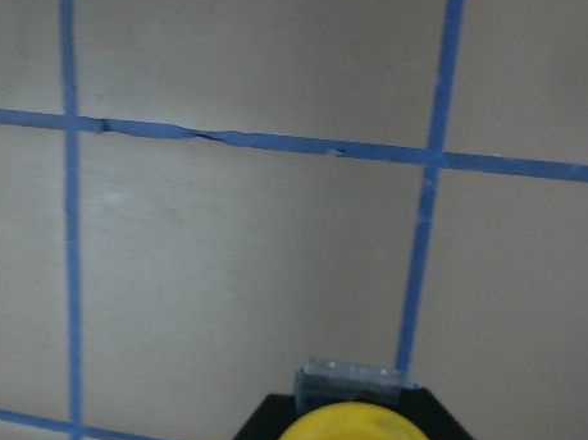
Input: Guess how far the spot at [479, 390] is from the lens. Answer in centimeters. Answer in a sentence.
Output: Along the camera's viewing axis, the spot at [479, 390] is 39.5 cm out.
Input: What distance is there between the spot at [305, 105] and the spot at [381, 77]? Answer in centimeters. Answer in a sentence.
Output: The vector from the spot at [305, 105] to the spot at [381, 77] has a length of 4.9 cm.
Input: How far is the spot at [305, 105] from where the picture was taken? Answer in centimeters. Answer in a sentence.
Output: The spot at [305, 105] lies at roughly 36.5 cm from the camera.
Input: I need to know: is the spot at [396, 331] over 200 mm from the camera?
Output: Yes
